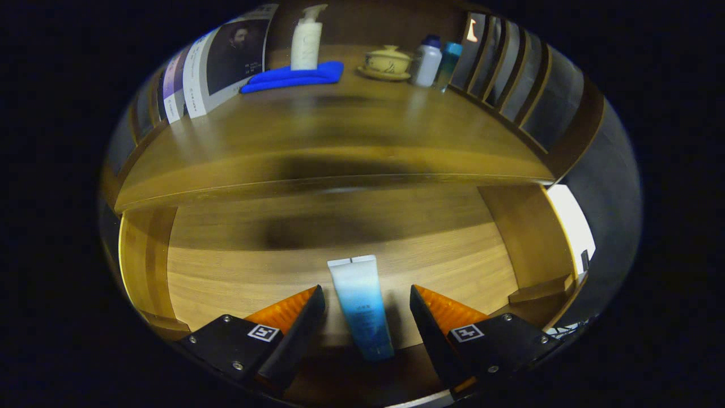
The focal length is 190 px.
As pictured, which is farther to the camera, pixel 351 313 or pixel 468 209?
pixel 468 209

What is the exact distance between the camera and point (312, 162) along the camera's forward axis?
0.306 ft

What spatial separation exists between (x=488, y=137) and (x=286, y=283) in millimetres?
271

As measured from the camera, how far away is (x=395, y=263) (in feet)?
0.597

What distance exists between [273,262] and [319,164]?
0.433 ft

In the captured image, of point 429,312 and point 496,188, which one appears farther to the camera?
point 496,188

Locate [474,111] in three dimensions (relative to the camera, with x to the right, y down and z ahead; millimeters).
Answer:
(162, -173, 206)

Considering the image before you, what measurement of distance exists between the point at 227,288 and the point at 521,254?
35.6 cm

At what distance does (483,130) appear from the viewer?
16.3 cm

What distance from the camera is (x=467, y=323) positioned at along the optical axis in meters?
0.074

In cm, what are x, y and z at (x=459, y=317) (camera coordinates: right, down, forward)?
(5.5, 7.2, 8.3)

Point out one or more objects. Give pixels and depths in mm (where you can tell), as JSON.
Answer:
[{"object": "pump bottle", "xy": [306, 39]}, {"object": "soft tube", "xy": [361, 303], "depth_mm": 136}, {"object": "blue cloth", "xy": [294, 76]}, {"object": "countertop", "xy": [339, 141], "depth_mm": 106}, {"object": "lidded cup", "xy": [387, 61]}]

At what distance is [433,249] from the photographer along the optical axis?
0.194 m

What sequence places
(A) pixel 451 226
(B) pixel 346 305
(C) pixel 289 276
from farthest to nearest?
(A) pixel 451 226 → (C) pixel 289 276 → (B) pixel 346 305

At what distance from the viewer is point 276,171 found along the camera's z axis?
0.087 m

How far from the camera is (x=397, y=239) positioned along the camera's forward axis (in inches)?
7.73

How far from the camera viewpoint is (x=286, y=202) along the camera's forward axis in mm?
204

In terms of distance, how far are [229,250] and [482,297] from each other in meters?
0.297
